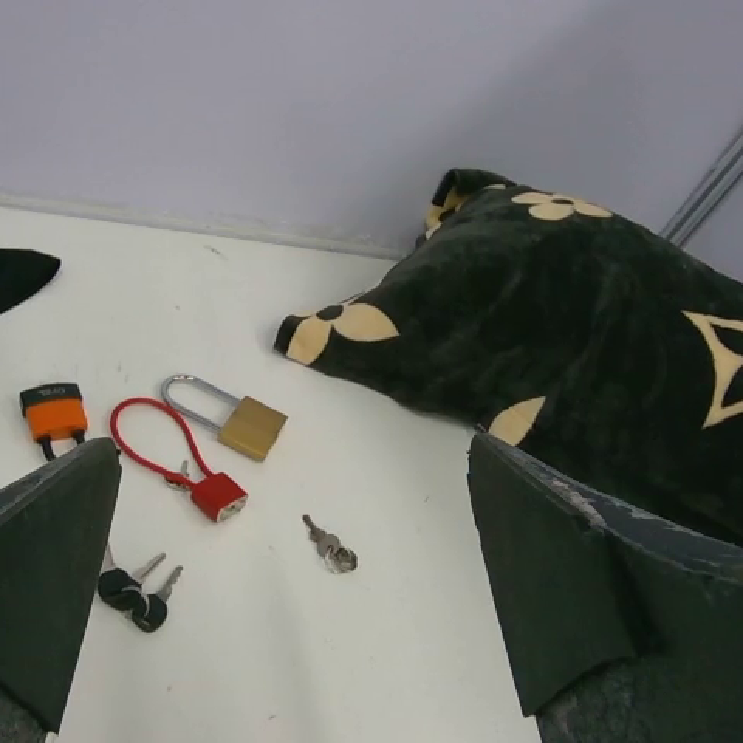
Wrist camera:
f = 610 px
**Could you work out how far sideways the hand must move to line up with the key at column 147, row 619? Report lengths in cm. Reply in plain English.**
From here, 9.7 cm to the left.

**How far does the hand have to reach forward to get level with the key at column 147, row 619? Report lengths in cm. Reply in plain English.**
Looks like 4.6 cm.

**How far across, left or right, is the brass padlock from the jaws? Report lengths in cm. Reply in plain English.**
Approximately 3.6 cm to the left.

**Approach-axis distance from fingertips to the brass padlock, please. Report lengths in cm. Reply in plain English.**
About 22.4 cm, forward only.

